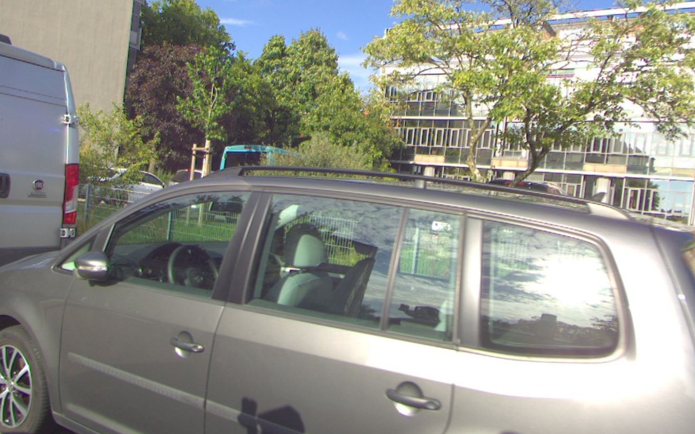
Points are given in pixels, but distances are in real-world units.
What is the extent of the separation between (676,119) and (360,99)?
4.63 meters

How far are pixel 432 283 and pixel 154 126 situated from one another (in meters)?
31.7

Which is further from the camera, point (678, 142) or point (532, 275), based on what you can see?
point (678, 142)

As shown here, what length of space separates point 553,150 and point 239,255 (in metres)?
7.23

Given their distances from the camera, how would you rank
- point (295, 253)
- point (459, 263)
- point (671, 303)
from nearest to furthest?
point (671, 303) → point (459, 263) → point (295, 253)

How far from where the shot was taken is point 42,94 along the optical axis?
5.38 meters

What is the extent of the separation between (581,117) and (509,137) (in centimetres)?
103

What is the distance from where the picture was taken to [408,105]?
8908 mm

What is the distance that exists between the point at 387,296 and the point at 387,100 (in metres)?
6.50

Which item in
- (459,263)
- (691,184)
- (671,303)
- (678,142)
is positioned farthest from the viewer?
(691,184)

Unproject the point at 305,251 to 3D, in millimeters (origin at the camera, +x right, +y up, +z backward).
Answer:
(-195, -156, -2572)

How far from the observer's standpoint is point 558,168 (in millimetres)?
42859

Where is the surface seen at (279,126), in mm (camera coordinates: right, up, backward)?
(-5562, 7147, -46028)

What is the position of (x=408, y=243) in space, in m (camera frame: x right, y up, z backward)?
(0.24, -0.10, -2.18)

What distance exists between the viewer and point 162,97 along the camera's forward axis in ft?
112

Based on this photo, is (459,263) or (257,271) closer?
(459,263)

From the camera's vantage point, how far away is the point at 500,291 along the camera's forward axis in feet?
6.63

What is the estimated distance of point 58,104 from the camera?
5519 millimetres

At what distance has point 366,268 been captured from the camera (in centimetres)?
315

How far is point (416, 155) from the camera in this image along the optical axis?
163ft

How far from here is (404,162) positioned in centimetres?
5008

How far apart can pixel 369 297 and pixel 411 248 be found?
3.74ft

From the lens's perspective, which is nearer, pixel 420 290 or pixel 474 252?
pixel 474 252
